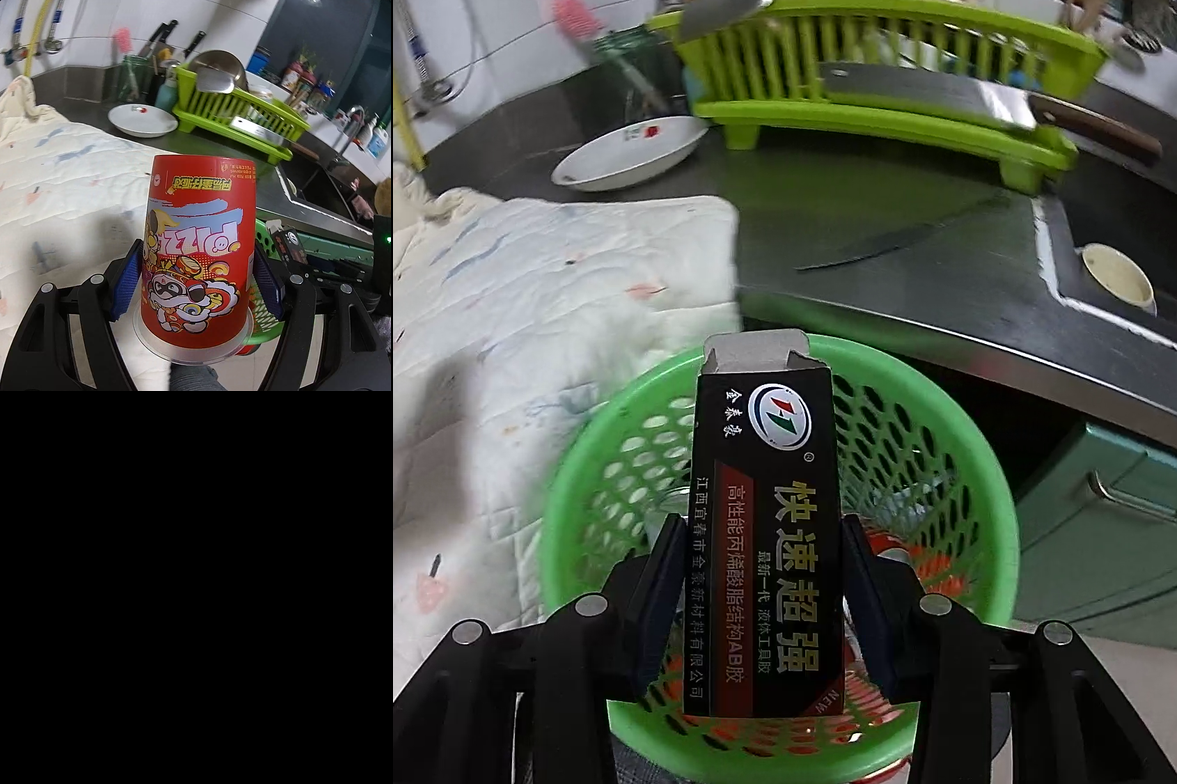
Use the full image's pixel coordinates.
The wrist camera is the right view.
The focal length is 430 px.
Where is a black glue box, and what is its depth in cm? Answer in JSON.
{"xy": [765, 529], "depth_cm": 11.3}
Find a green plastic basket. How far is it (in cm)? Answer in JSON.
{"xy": [956, 447], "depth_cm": 23.1}
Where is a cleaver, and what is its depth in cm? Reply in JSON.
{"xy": [927, 94], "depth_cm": 26.2}
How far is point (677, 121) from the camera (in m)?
0.441
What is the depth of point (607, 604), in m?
0.076
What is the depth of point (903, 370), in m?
0.253
